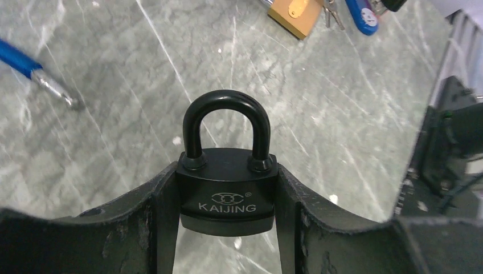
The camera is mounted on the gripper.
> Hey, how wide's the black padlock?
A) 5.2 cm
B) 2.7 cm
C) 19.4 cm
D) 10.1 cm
A)
